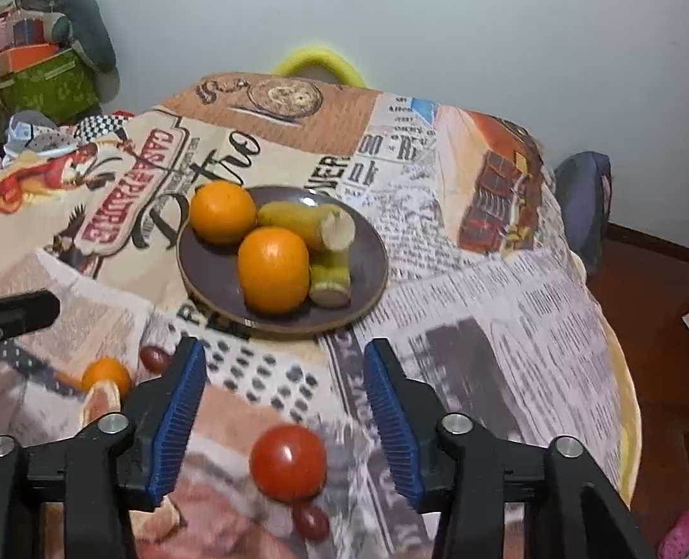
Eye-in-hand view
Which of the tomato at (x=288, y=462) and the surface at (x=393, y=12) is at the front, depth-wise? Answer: the tomato at (x=288, y=462)
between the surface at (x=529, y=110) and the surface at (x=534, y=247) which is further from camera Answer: the surface at (x=529, y=110)
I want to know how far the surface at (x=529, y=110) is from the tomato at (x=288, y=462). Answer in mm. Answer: 1467 millimeters
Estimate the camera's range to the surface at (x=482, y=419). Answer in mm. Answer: 282 millimeters
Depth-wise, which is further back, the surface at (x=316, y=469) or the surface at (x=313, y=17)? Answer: the surface at (x=313, y=17)
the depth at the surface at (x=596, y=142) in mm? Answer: 1273 millimeters
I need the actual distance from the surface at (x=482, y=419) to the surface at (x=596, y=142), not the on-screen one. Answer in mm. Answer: 1490 millimeters
